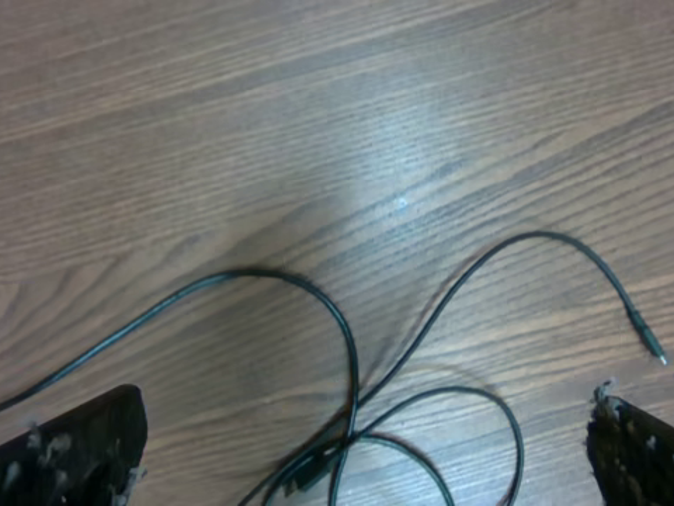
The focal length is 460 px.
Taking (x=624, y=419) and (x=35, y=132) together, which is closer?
(x=624, y=419)

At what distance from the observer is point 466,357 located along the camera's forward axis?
0.316 metres

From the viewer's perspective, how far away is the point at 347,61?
1.002 feet

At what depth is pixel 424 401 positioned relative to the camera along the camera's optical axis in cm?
31.8

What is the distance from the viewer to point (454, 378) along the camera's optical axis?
1.039ft

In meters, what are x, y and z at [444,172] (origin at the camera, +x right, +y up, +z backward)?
(0.074, 0.055, -0.308)

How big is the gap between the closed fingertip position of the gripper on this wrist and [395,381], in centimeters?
23.2

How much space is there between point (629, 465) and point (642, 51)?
0.328m

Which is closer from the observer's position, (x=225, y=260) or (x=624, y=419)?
(x=624, y=419)

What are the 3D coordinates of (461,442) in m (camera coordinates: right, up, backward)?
(0.089, -0.135, -0.319)

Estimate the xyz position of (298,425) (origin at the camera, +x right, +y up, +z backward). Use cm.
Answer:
(-2.6, -12.0, -32.1)

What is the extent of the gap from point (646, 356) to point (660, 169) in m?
0.135

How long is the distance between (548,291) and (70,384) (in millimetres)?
335

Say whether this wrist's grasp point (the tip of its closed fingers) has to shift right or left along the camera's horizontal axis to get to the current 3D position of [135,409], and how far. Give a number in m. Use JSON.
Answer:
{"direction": "left", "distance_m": 0.047}

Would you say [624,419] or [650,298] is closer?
[624,419]

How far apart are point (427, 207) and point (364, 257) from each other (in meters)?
0.055

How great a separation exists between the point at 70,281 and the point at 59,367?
0.193ft

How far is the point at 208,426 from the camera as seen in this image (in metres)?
0.322

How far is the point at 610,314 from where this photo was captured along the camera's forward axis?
0.312m

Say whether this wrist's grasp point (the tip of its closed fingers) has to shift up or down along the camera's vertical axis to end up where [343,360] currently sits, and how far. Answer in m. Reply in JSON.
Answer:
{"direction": "down", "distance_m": 0.041}

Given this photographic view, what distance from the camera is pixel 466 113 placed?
0.306m

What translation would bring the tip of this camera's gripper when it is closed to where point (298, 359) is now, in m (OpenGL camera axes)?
(-0.033, -0.039, -0.223)

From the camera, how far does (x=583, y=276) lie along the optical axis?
12.23 inches

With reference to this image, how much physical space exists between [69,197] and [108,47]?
0.102 m

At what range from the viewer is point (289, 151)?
310mm
